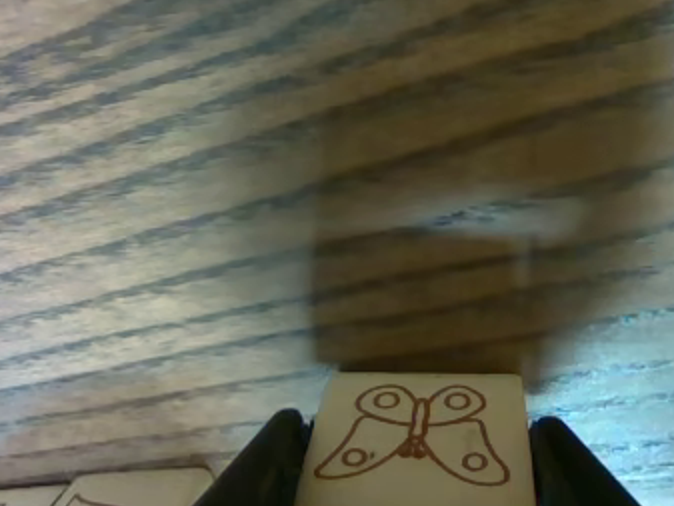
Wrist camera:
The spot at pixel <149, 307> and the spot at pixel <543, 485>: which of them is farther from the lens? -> the spot at pixel <149, 307>
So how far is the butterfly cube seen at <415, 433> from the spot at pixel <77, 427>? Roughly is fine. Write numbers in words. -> seven centimetres
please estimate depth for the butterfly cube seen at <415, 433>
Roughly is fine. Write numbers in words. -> nine centimetres
